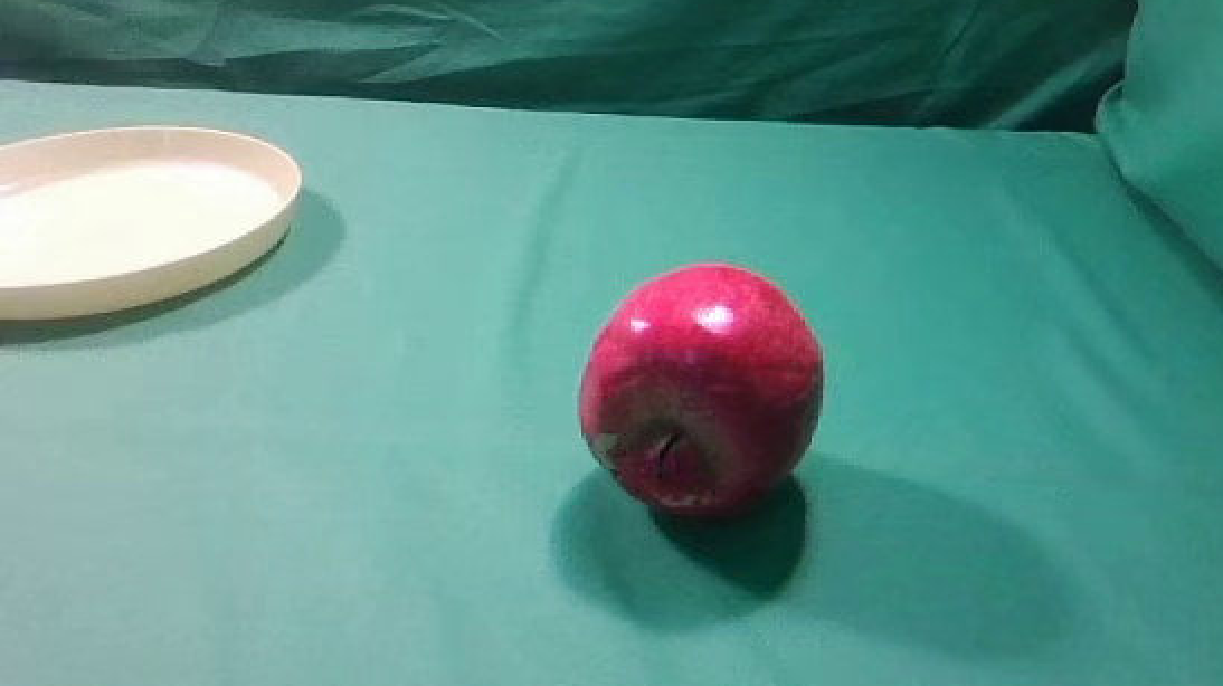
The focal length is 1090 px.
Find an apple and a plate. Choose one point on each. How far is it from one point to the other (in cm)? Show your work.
Apple: at (703, 383), depth ≈ 31.8 cm
Plate: at (137, 215), depth ≈ 54.0 cm
Offset across the image ≈ 29.6 cm
Depth offset = 54.0 - 31.8 = 22.2 cm
Total distance = sqrt(offset across the image^2 + depth offset^2) = sqrt(29.6^2 + 22.2^2) = 37.0 cm
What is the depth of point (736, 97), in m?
0.701
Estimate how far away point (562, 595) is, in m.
0.338
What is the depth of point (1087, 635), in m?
0.328
